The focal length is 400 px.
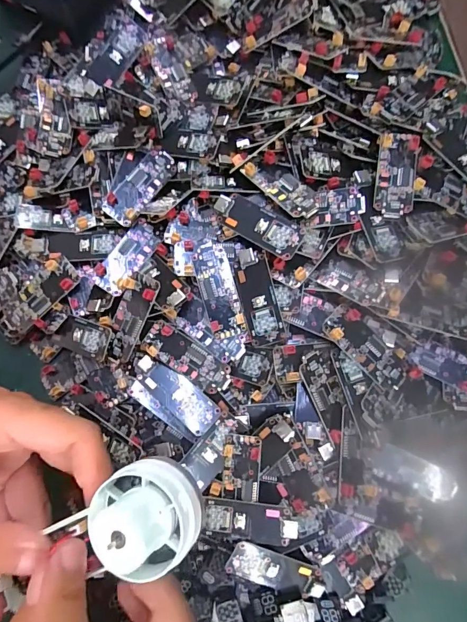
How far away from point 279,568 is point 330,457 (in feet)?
0.199

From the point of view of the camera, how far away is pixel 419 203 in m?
0.216

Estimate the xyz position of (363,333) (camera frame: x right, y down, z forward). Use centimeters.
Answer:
(6.7, 1.2, 20.7)

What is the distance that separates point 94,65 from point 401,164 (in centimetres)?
19.9

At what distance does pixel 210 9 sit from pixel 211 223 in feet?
0.508

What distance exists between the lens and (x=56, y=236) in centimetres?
23.1

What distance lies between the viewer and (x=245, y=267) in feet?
0.712

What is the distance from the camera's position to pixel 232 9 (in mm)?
265

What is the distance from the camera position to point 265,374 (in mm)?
211

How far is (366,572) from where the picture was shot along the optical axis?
0.204 m

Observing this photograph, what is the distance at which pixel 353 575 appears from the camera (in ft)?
0.665

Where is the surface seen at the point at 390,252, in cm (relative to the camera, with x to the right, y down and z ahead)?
(8.0, -3.0, 20.6)

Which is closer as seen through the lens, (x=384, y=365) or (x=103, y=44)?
(x=384, y=365)

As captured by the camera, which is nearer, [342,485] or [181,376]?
[342,485]

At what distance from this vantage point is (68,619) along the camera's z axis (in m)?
0.133

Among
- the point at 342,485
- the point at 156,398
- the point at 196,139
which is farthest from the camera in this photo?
the point at 196,139

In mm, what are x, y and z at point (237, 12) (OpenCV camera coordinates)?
(3, -195, 267)

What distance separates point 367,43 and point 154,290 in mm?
195

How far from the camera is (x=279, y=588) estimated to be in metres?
0.201

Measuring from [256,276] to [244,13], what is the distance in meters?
0.186

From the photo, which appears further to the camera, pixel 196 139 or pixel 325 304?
pixel 196 139

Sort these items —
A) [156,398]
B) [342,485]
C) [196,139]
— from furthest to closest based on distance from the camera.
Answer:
[196,139], [156,398], [342,485]

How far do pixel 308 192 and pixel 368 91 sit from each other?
0.084 m
